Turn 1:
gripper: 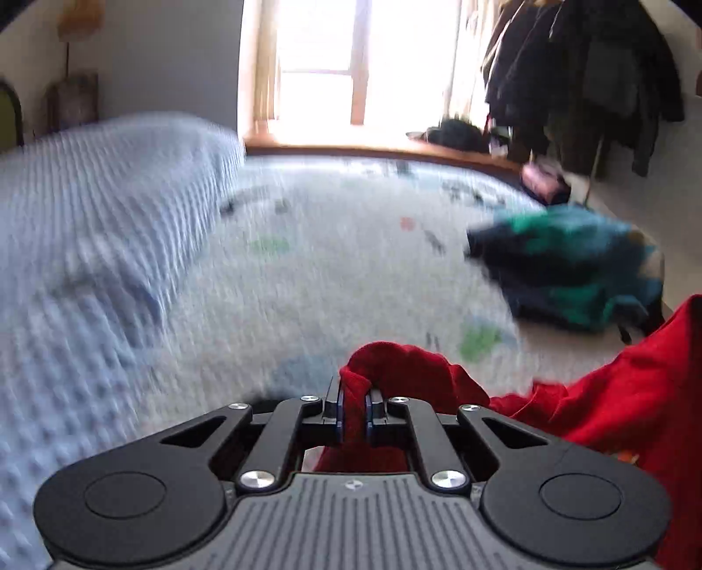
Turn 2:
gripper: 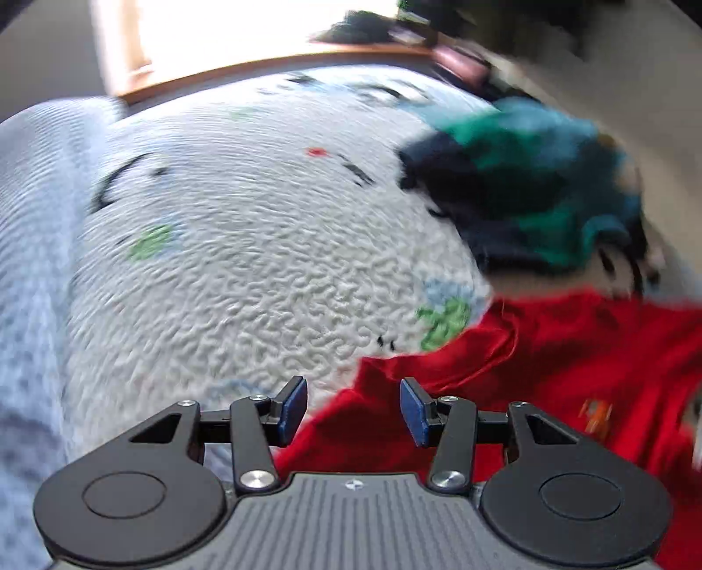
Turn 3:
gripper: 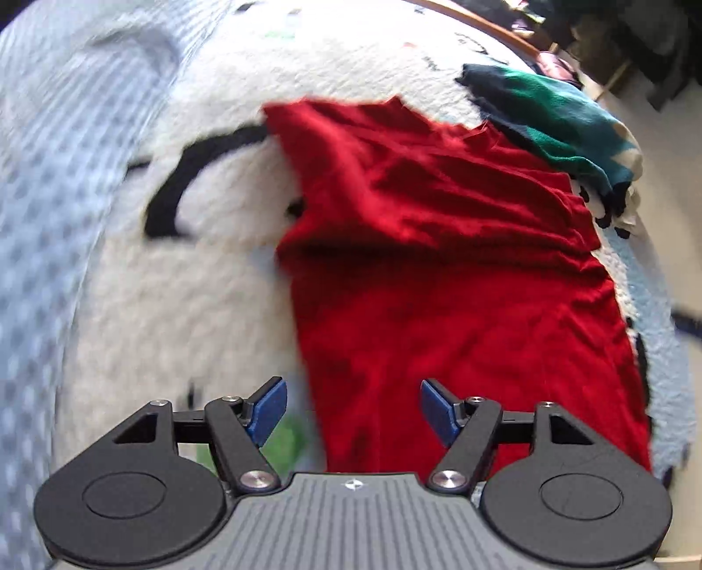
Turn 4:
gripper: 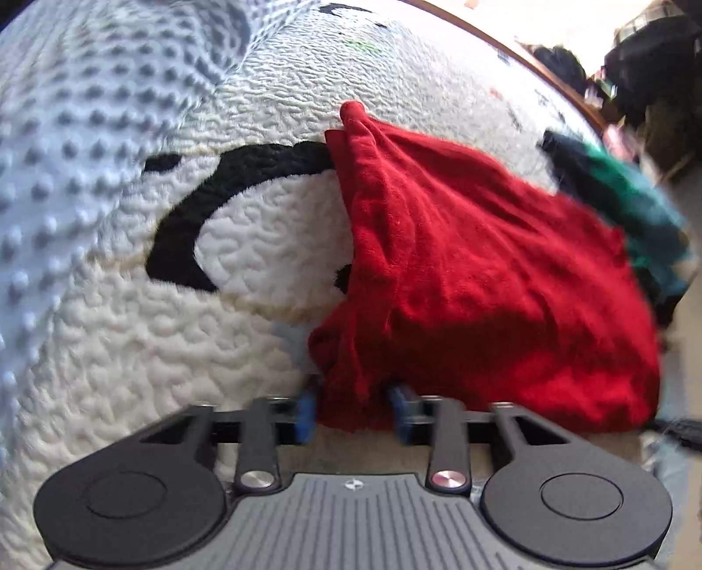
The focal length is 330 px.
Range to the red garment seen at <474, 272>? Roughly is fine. 7 inches
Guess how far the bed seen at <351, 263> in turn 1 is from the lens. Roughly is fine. 17 inches
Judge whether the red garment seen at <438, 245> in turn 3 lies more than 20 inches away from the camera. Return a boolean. False
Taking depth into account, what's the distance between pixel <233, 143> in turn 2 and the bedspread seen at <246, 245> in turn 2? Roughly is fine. 10 inches
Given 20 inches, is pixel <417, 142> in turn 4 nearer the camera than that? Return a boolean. True
